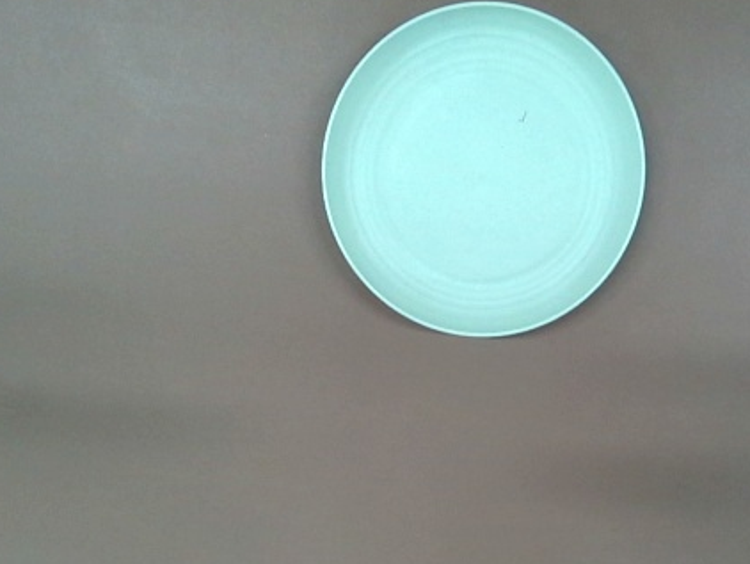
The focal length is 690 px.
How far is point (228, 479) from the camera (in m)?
0.567
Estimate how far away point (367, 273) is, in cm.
50.3
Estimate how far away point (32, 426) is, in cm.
56.0
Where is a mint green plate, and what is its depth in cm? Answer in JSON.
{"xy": [484, 171], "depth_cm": 49.8}
